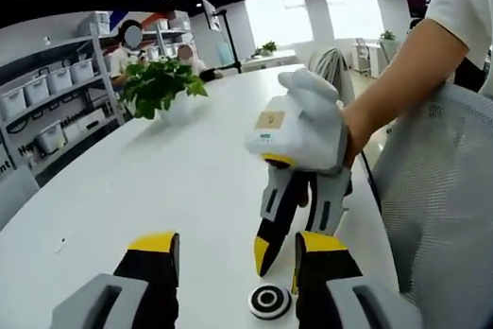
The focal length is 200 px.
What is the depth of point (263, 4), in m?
4.48
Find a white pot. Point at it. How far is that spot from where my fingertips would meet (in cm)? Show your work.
Where the fingertips would meet: at (251, 237), depth: about 11.6 cm
White pot: at (175, 116), depth: about 78.0 cm
Forward = object depth - fingertip depth = 78.0 - 11.6 = 66.4 cm
Right of the fingertips: about -29.4 cm
Down from the fingertips: about -16.9 cm
Distance = sqrt(forward^2 + right^2 + down^2) = sqrt(66.4^2 + (-29.4)^2 + (-16.9)^2) = 74.6 cm
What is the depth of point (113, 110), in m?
2.06
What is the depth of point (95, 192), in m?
0.43
